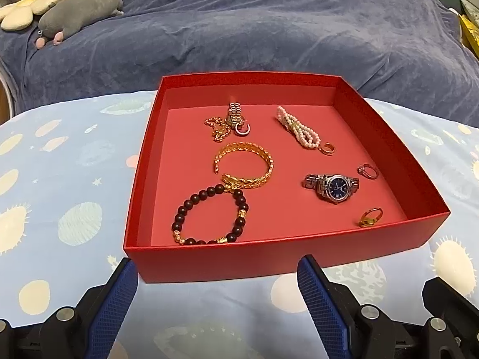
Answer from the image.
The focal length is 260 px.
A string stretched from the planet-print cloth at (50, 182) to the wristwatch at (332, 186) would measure 29 centimeters.
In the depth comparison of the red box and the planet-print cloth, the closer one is the red box.
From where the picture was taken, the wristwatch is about 21 centimeters away.
